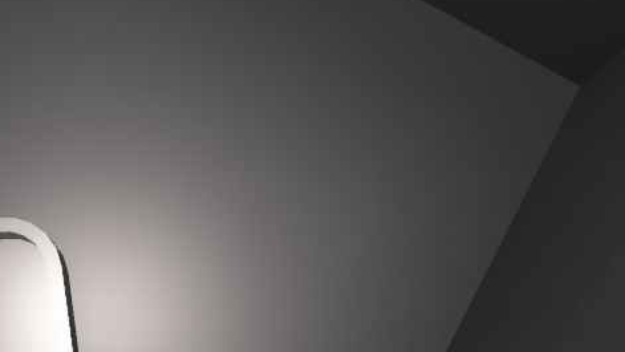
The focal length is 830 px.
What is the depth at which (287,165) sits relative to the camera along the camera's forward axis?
42.0 centimetres

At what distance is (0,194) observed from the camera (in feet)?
1.302

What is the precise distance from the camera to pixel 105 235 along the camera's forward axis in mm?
398

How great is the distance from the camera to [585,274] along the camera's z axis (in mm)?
286

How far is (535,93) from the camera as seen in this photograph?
44.8 cm

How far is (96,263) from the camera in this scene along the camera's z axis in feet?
1.293

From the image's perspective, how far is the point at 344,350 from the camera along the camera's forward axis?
0.399 m

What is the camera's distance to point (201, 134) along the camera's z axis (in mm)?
418

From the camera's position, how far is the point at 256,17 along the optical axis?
43.9 cm
